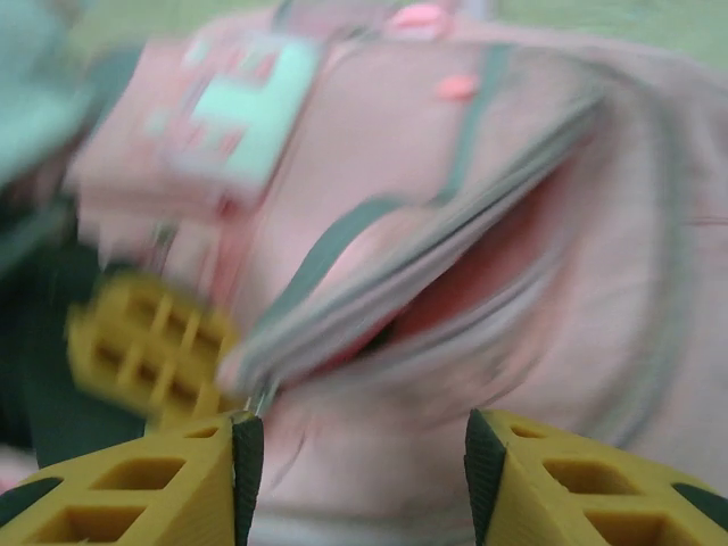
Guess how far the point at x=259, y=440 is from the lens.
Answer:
Approx. 0.093 m.
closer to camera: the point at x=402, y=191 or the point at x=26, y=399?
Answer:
The point at x=26, y=399.
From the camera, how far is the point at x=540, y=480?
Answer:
Approx. 0.064 m.
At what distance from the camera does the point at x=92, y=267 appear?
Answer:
Approx. 0.143 m.
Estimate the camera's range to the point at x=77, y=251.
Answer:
Approx. 0.144 m.
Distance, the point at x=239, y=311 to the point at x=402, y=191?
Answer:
Approx. 0.091 m.
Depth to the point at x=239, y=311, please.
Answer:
Approx. 0.205 m.
